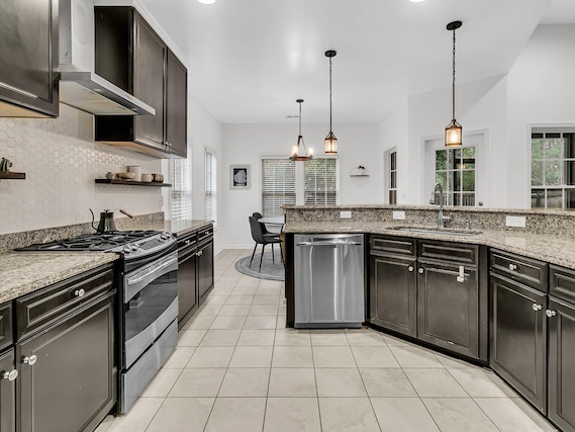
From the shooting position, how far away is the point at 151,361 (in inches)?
83.4

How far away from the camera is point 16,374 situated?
3.75ft

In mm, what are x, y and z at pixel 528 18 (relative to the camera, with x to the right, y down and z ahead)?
(2204, -1805, 3011)

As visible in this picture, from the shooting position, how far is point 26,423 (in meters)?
1.19

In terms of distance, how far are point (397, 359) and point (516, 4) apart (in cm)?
308

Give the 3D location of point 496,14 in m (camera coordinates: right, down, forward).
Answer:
(1.86, -1.79, 2.92)

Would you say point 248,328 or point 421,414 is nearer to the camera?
point 421,414

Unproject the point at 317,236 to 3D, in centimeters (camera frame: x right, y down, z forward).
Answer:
(27, 18, 289)

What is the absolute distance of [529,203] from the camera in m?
4.08

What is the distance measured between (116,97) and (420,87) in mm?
4274

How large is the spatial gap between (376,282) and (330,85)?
3.01 metres

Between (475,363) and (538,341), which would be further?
(475,363)

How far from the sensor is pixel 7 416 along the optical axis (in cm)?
111

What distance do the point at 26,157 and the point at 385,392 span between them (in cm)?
259

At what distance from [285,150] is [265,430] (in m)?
6.26

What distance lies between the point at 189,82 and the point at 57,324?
4.00 meters

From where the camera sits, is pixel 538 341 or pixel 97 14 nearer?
pixel 538 341

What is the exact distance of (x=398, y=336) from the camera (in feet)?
9.12

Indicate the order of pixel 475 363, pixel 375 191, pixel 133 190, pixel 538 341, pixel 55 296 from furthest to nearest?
pixel 375 191
pixel 133 190
pixel 475 363
pixel 538 341
pixel 55 296

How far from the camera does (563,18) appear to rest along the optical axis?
3.77 m

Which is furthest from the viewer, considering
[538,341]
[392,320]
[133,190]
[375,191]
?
[375,191]

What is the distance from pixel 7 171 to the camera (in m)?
1.71

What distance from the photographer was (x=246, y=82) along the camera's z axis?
4632 millimetres
